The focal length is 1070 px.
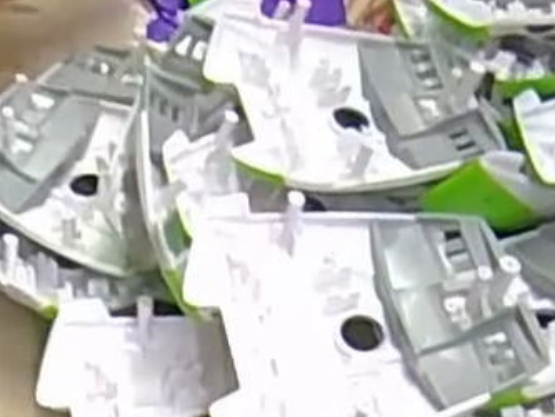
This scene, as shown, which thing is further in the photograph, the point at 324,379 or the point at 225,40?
the point at 225,40

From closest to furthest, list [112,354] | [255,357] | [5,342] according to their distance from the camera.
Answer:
1. [255,357]
2. [112,354]
3. [5,342]

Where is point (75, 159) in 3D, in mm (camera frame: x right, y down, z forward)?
(-90, -22, 475)

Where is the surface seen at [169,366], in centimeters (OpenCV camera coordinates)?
(-4.0, 5.9, 39.8)

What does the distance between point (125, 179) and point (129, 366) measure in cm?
8.0

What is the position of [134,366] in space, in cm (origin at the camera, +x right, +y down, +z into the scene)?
(-5.3, 5.8, 39.5)

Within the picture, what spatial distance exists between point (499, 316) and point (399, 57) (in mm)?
143

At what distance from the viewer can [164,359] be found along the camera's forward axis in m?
0.398

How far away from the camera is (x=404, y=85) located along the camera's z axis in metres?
0.454

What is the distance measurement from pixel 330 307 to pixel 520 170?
100 mm

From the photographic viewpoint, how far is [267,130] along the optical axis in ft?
1.352

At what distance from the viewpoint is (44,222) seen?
448 millimetres

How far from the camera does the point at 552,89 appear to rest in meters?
0.435

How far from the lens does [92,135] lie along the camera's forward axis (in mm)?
483

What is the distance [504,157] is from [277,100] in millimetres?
91

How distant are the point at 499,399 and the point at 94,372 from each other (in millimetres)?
147

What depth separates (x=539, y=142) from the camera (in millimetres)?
423

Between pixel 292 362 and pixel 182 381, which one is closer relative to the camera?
pixel 292 362

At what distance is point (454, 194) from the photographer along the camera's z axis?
414 millimetres

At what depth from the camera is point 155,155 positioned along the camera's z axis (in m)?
0.406

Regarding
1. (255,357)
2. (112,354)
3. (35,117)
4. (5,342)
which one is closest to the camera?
(255,357)

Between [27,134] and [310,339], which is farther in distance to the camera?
[27,134]

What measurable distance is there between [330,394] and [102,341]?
0.094 meters
